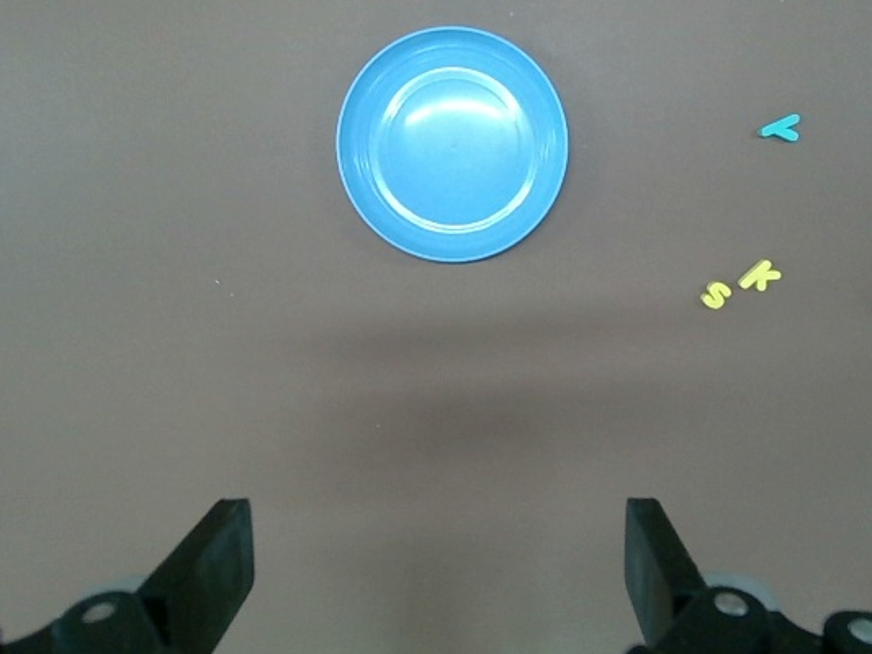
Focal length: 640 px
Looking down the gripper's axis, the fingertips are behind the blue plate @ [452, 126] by 40.6 cm.
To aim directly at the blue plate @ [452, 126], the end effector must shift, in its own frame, up.
